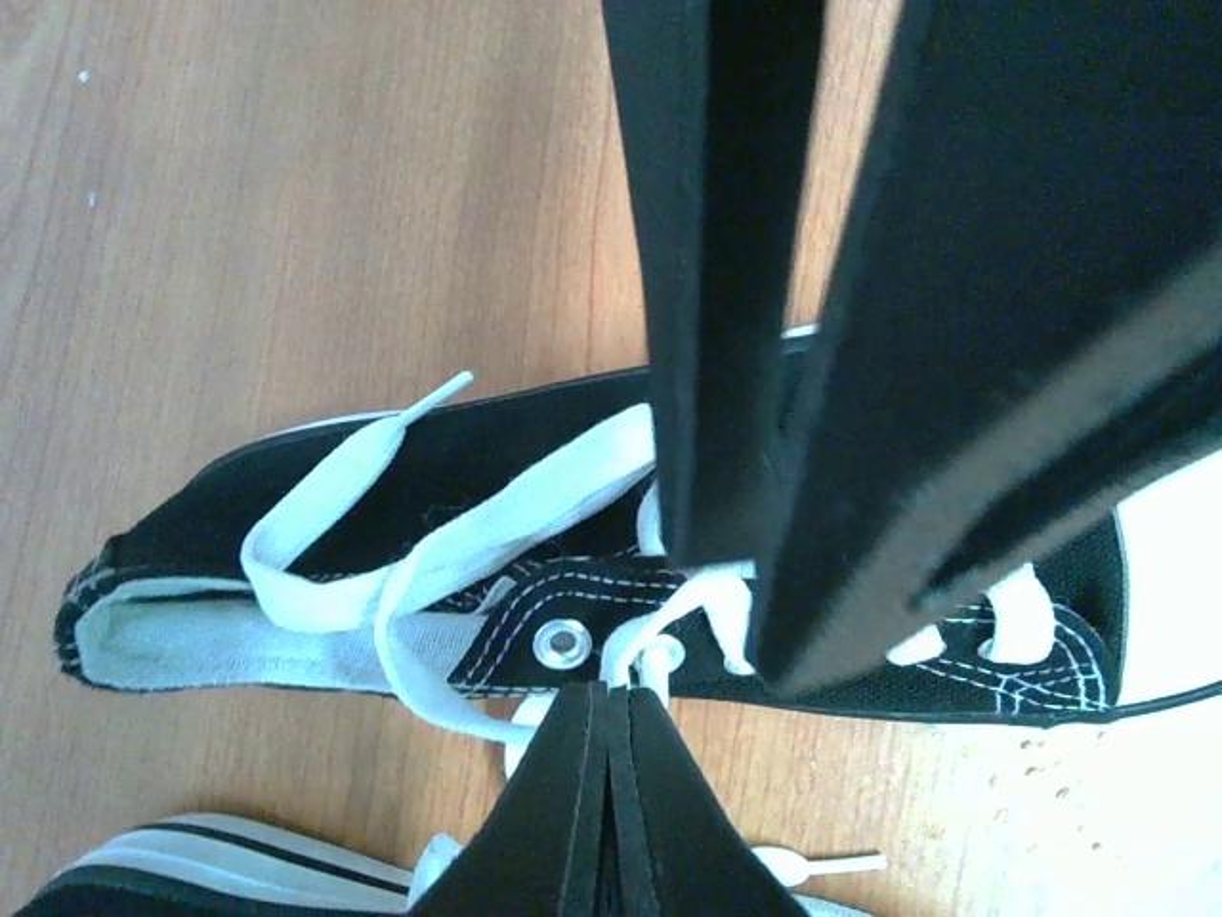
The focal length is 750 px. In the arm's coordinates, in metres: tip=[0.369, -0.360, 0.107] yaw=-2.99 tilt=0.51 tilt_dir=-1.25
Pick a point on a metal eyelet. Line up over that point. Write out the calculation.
Metal eyelet: at (562, 640)
Where the gripper would land: (609, 731)
Offset right in the image ≈ -0.011 m
Offset up in the image ≈ 0.007 m
Image right, in the arm's axes = (cos(yaw), sin(yaw)) = (cos(-2.99), sin(-2.99)) = (-0.989, -0.151)
Image up, in the arm's axes = (-sin(yaw), cos(yaw)) = (0.151, -0.989)
Move = offset right * image right + offset up * image up = -0.011 * (-0.989, -0.151) + 0.007 * (0.151, -0.989) = (0.012, -0.005) m
New position = tip + move = (0.369, -0.360) + (0.012, -0.005) = (0.381, -0.365) m
Length of the move = sqrt(0.012^2 + (-0.005)^2) = 0.013 m
Already lined up (within 0.02 m)? 0.013 < 0.02, so yes
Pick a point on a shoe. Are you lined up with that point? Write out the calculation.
Shoe: at (440, 558)
Where the gripper would land: (609, 731)
Offset right in the image ≈ -0.032 m
Offset up in the image ≈ 0.020 m
Image right, in the arm's axes = (cos(yaw), sin(yaw)) = (cos(-2.99), sin(-2.99)) = (-0.989, -0.151)
Image up, in the arm's axes = (-sin(yaw), cos(yaw)) = (0.151, -0.989)
Move = offset right * image right + offset up * image up = -0.032 * (-0.989, -0.151) + 0.020 * (0.151, -0.989) = (0.035, -0.015) m
New position = tip + move = (0.369, -0.360) + (0.035, -0.015) = (0.404, -0.375) m
Length of the move = sqrt(0.035^2 + (-0.015)^2) = 0.038 m
Lined up (within 0.02 m)? 0.038 >= 0.02, so no
